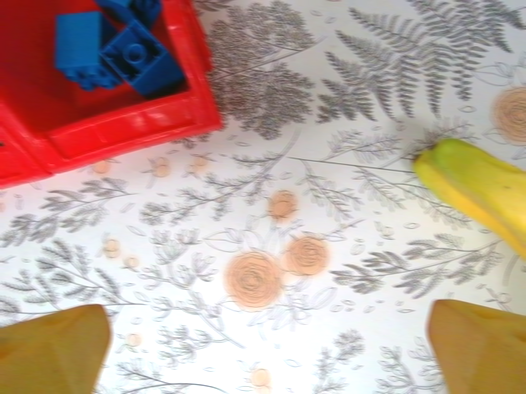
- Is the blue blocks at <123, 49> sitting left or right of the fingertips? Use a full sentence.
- In the photo, the blue blocks at <123, 49> are found to the left of the gripper.
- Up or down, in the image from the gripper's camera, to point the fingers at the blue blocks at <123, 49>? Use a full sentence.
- To point straight at the blue blocks at <123, 49>, the robot's hand shifts in its camera picture up.
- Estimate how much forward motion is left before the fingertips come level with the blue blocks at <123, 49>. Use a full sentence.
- Along where the gripper points, the separation between its tips and the blue blocks at <123, 49> is 15.8 cm.
